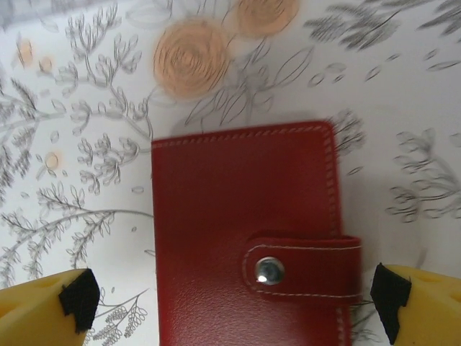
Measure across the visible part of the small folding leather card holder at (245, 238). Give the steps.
Physical span ≈ 7.4 cm
Edges: (156, 241), (342, 233)
Span in pixels = sqrt((342 - 156)^2 + (241 - 233)^2) = 186 px
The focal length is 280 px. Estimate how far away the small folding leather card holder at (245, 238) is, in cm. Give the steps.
Distance from the camera = focal length * physical span / span in pixels = 280 * 7.4 / 186 = 11.1 cm
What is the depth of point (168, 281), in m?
0.117
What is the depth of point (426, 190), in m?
0.104
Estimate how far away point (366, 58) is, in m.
0.110
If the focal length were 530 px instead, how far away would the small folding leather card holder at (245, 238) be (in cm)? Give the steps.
Distance from the camera = focal length * physical span / span in pixels = 530 * 7.4 / 186 = 21.1 cm
